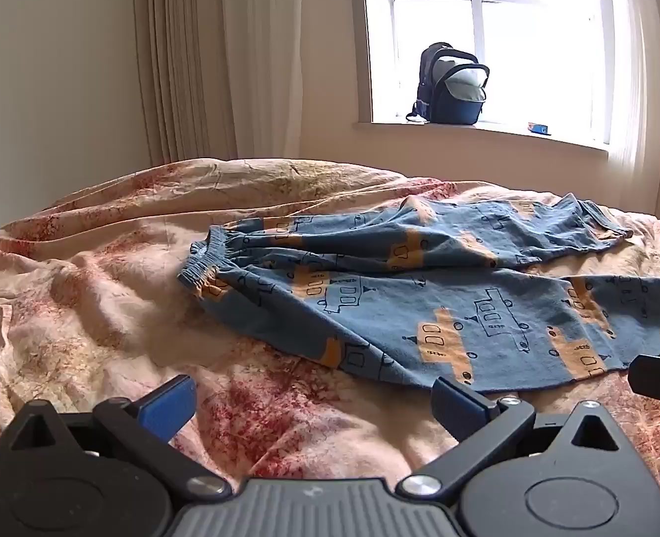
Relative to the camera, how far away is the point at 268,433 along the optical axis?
0.714ft

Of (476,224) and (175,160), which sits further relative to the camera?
(175,160)

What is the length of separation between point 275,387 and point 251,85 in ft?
6.081

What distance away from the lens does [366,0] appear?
148.8 centimetres

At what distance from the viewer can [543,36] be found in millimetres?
1750

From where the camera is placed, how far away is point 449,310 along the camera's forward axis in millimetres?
344

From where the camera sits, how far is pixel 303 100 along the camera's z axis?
1.773 meters

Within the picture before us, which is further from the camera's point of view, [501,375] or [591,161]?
[591,161]

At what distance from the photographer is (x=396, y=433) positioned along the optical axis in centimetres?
21.6

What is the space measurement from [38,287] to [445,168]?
1706 mm

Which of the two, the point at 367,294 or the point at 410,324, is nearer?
the point at 410,324

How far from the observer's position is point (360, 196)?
57.0 centimetres

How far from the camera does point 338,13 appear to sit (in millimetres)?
1531

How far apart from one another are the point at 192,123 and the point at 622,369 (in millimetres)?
2169

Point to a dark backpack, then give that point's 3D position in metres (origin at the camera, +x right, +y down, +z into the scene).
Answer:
(452, 85), at (0.608, -0.911, 1.590)

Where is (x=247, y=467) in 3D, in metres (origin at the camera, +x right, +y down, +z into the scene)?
(-0.050, 0.122, 0.198)

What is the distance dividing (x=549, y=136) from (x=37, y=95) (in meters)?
2.525

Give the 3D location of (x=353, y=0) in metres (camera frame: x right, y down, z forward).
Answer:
(0.133, -1.344, 1.485)
